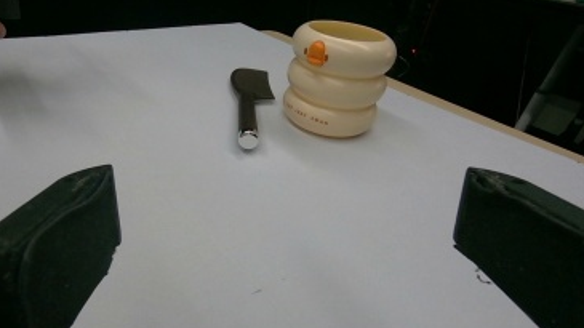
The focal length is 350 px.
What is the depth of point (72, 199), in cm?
6.8
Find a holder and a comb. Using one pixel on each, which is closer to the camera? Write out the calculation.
Holder: pixel (338, 77), depth ≈ 31.9 cm
Comb: pixel (248, 104), depth ≈ 37.4 cm
Compare the depths: 31.9 < 37.4
Answer: holder
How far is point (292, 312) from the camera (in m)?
0.19
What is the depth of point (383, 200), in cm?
27.9
